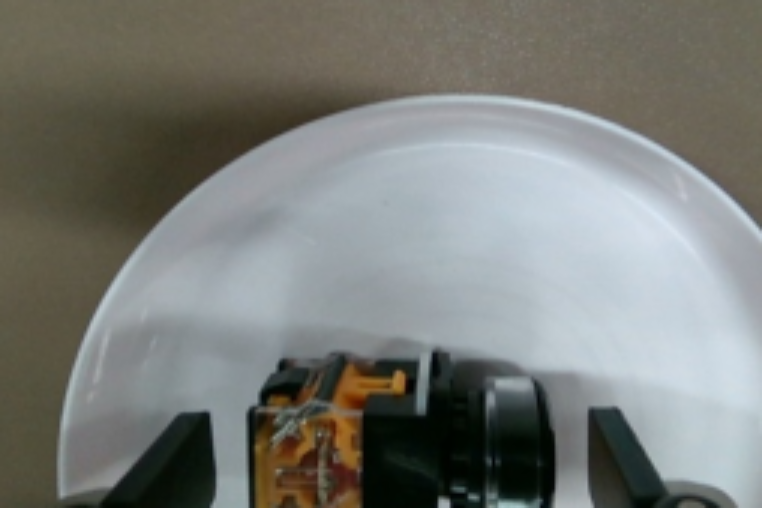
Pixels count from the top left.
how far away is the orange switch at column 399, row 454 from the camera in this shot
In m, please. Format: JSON {"answer_m": 0.139}
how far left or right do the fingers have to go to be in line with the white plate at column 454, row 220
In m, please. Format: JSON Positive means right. {"right_m": 0.014}
